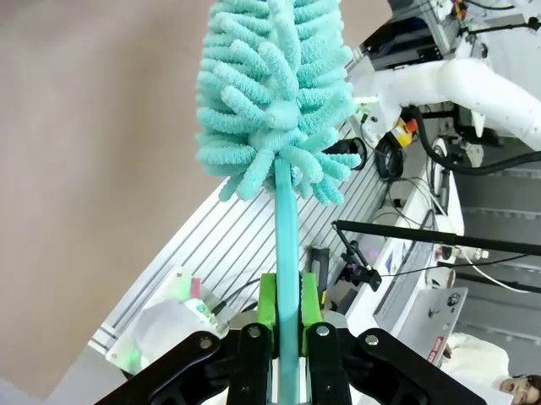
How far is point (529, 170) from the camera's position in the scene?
2533 millimetres

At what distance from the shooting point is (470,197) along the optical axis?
112.46 inches

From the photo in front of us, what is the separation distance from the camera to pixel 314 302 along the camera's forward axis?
0.121 metres

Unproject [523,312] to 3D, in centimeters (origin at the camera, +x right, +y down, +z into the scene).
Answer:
(201.8, 84.5, 174.7)

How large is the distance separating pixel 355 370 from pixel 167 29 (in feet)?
1.481

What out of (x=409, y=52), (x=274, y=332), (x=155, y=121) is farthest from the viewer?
(x=409, y=52)

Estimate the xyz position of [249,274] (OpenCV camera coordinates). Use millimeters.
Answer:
(-49, 151, 672)

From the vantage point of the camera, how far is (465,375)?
3.858ft

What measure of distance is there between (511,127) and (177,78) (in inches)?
27.26

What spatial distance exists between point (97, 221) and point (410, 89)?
2.470 ft

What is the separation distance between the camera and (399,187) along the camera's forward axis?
0.972 meters

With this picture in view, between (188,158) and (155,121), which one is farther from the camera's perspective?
(188,158)

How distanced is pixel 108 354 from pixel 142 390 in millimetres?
531

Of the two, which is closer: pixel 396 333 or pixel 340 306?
pixel 340 306

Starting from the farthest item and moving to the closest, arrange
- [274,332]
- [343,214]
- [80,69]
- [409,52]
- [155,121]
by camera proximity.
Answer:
[409,52]
[343,214]
[155,121]
[80,69]
[274,332]

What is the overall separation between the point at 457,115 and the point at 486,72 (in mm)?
1993

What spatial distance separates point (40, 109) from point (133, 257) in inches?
9.01

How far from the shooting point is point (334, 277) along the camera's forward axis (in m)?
0.820

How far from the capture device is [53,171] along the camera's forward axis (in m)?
0.301

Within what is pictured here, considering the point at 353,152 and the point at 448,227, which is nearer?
the point at 353,152

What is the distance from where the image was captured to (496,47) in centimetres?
231.0

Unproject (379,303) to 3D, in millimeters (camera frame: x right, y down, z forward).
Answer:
(316, 281, 828)

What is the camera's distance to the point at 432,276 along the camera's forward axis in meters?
1.020
